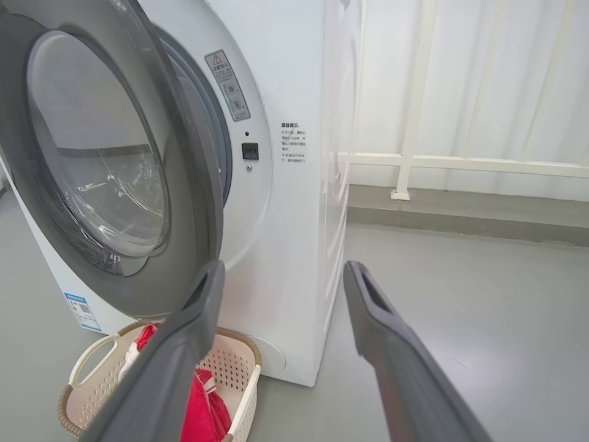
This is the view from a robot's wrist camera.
Q1. distance the spot at (124,275) and the spot at (285,102)
[cm] No need to be exact.
A1. about 35 centimeters

Q2. distance the spot at (442,146) and the spot at (268,354)
[cm] No need to be exact.
A2. about 101 centimeters

Q3. distance the spot at (184,130) and the spot at (554,240)
[cm] No need to be exact.
A3. about 132 centimeters

Q4. i need the depth for the spot at (268,354)
[cm] No need to be exact.
A4. about 54 centimeters

Q5. Checking: how far is the spot at (285,102) from my camera right now? [cm] No need to be exact.
A5. about 34 centimeters

Q6. depth from camera for the spot at (402,266)
[cm] No need to be exact.
A6. about 97 centimeters

Q7. Please tell me the depth of the spot at (124,275) as seen from the camera. [cm] No need to be exact.
A7. about 45 centimeters

Q8. How far away from the viewer does the spot at (184,130) sit? [cm] No need to be exact.
A8. about 25 centimeters

